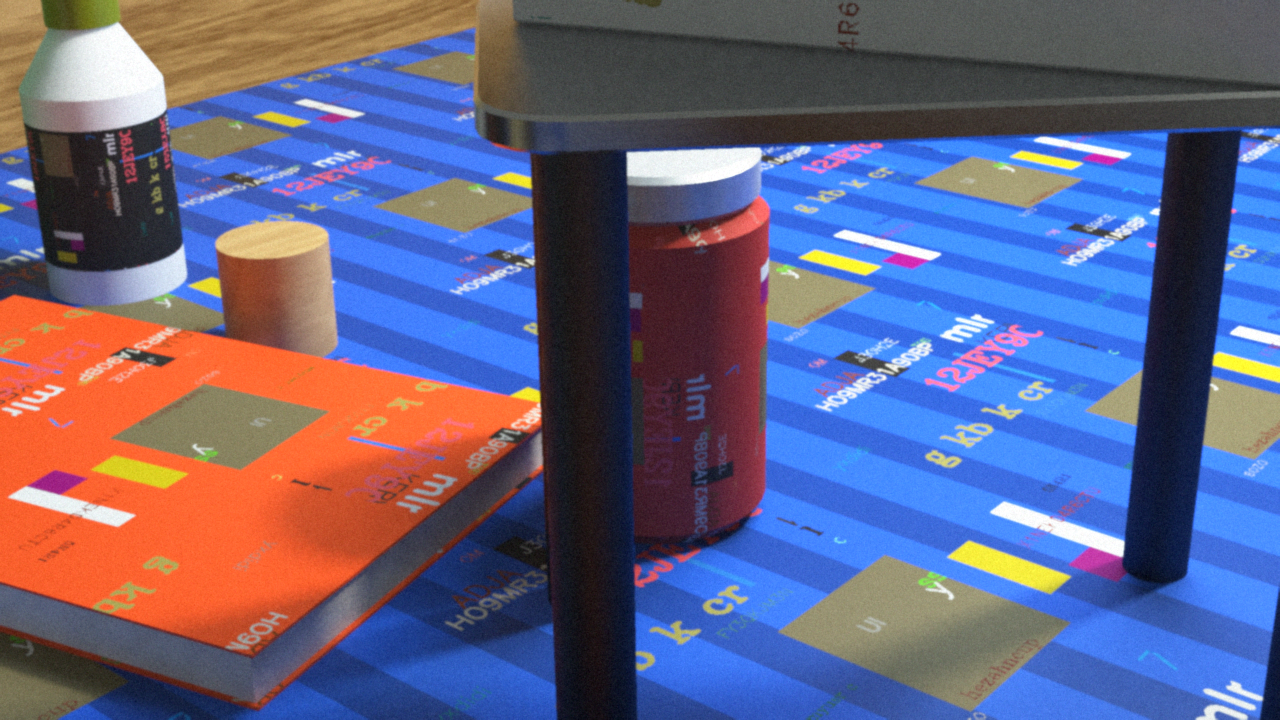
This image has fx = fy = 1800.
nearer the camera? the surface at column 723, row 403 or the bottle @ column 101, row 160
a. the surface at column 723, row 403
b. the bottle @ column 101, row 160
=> a.
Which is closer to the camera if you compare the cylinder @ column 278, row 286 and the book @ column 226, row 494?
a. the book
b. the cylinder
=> a.
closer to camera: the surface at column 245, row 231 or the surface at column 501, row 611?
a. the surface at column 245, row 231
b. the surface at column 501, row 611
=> b.
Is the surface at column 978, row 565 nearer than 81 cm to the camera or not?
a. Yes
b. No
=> a.
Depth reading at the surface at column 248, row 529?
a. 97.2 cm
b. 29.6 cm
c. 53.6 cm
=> c.
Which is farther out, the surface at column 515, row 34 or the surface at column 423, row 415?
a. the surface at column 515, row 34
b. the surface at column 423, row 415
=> b.
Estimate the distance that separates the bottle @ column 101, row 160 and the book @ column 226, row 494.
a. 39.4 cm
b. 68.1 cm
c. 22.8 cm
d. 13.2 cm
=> c.
